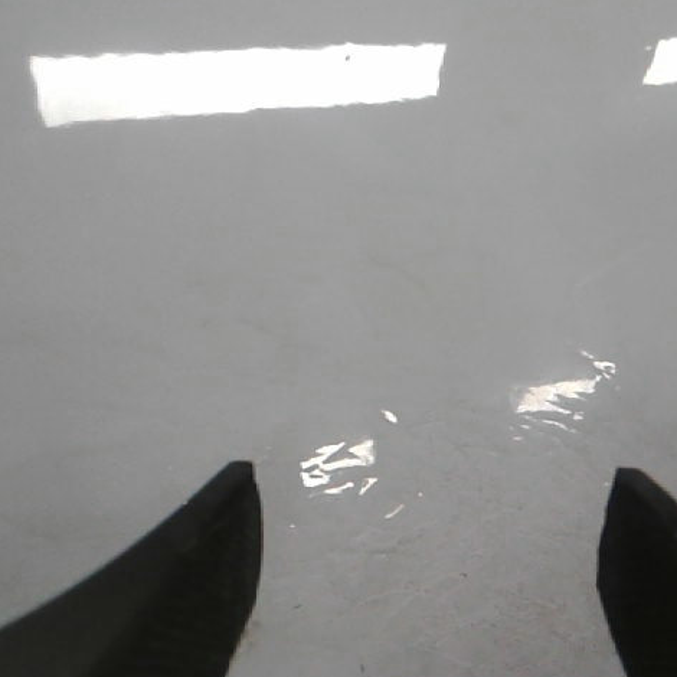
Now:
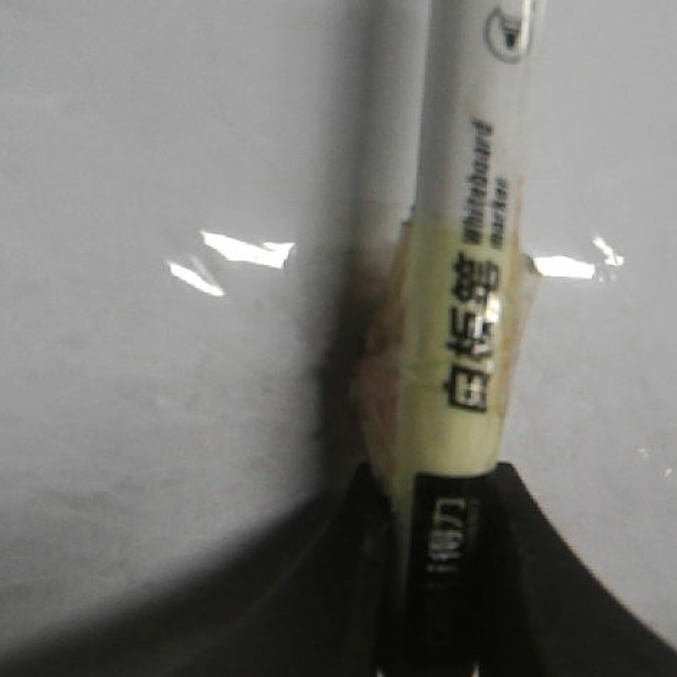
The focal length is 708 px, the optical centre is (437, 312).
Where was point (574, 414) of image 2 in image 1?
[632, 437]
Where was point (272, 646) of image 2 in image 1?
on the gripper
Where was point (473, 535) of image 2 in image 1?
on the gripper
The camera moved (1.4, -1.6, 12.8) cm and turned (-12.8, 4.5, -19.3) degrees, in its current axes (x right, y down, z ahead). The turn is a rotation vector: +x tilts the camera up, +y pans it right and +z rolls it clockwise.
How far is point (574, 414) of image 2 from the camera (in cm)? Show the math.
Same point in image 1: (632, 437)
Lens distortion: small
Corrected for the turn = (632, 437) rotated by (12.8, -4.5, 19.3) degrees = (546, 326)
Shift in y = 326 - 414 = -88 px
Pixels from centre = 326 - 312 = 14 px
Depth = (focal length · move down - pixels from centre · move ahead) / shift = (708 · (-1.6) - 14 · 12.8) / (-88) = (-1132.8 - 179.2) / (-88) = -1312 / (-88) = 14.9 cm
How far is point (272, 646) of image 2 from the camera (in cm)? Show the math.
Same point in image 1: it moves with the camera, so can't triangulate
Depth by eye ≈ 6.6 cm
